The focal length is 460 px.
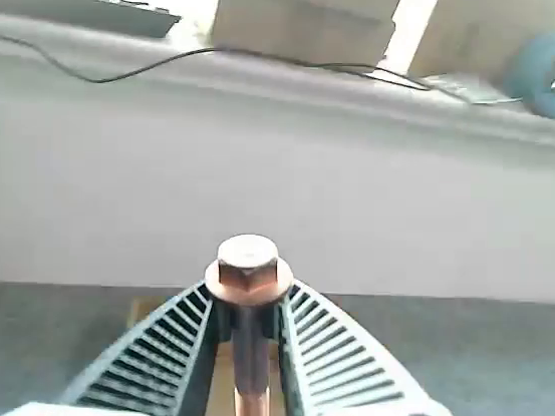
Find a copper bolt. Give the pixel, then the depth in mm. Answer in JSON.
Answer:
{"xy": [248, 307], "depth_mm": 110}

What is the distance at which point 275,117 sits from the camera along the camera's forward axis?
428 mm

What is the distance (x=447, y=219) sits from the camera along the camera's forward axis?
0.544 meters

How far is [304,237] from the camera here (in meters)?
0.512

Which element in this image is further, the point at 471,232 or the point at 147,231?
the point at 471,232

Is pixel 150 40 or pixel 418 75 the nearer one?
pixel 150 40

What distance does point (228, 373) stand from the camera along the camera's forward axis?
0.420 meters

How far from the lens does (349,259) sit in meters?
0.545

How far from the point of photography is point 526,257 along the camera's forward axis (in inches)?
24.12

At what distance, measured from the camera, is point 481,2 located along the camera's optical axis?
0.430 meters

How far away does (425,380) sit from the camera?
0.488 m

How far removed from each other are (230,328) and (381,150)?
1.265ft

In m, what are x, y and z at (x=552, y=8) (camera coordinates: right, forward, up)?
(0.264, 0.450, 0.192)

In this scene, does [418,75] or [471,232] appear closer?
[418,75]

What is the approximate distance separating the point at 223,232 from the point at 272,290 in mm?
377

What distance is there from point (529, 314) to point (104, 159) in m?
0.603

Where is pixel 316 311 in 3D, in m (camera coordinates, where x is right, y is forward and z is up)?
(0.009, 0.105, -0.024)

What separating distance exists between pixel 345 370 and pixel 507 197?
52.5 cm
